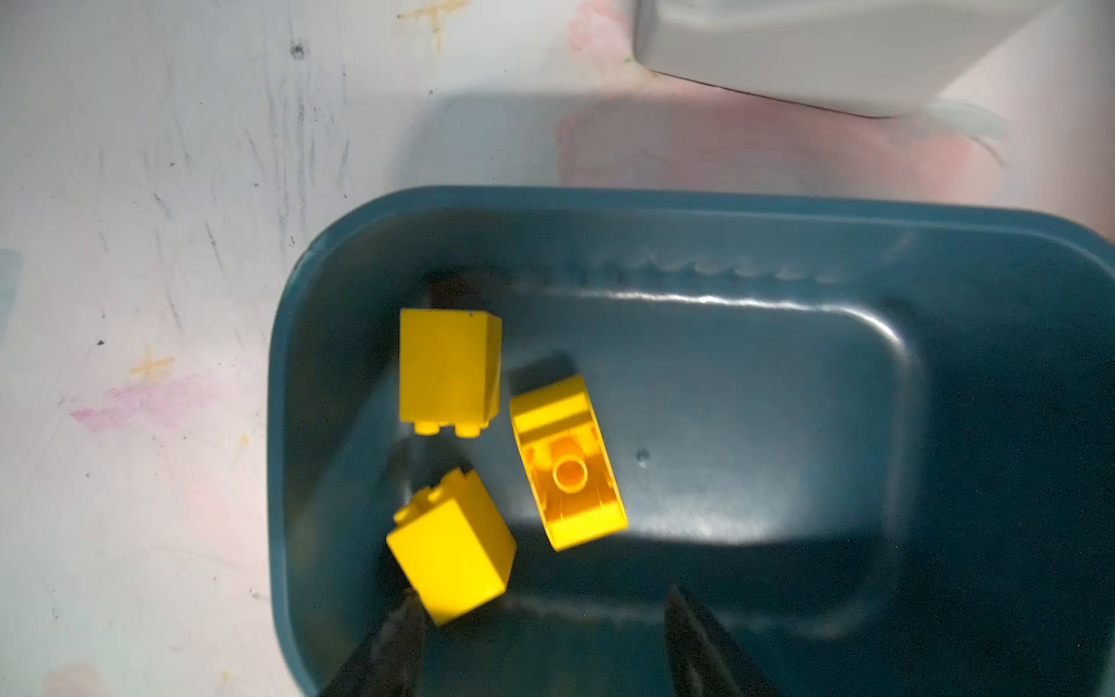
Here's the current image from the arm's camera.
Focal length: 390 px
The yellow brick at (450,541) won't move. To reach it, does the dark blue tub at (845,369) go up or down in the image?

Down.

The yellow lego at (555,427) stays put; if you carried the dark blue tub at (845,369) there, would you move it right or left across the image?

Left.

Which horizontal direction in the frame leads the yellow brick at (450,541) to the dark blue tub at (845,369)?

Right.

Compared to the yellow brick at (450,541), which way vertically is the yellow lego at (555,427) in the image, down or up?

Up.

is the yellow lego at (555,427) narrow enough for a gripper opening of 7.3 centimeters? Yes or no?

Yes.

